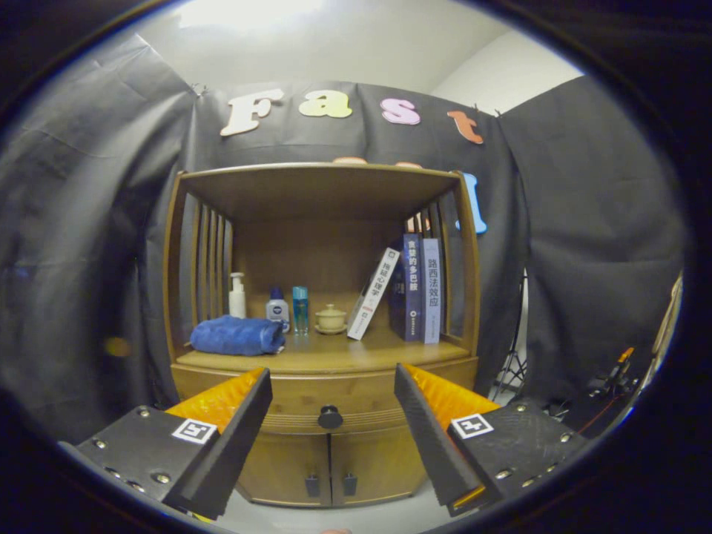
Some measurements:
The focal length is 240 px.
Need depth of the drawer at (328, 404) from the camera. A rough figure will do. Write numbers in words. Three hundred twenty-three millimetres
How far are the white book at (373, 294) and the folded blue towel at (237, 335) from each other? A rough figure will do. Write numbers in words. Three hundred eleven millimetres
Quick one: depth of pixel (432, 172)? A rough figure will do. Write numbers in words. Four hundred twenty-five millimetres
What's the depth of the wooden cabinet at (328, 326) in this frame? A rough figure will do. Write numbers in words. Five hundred ninety-five millimetres
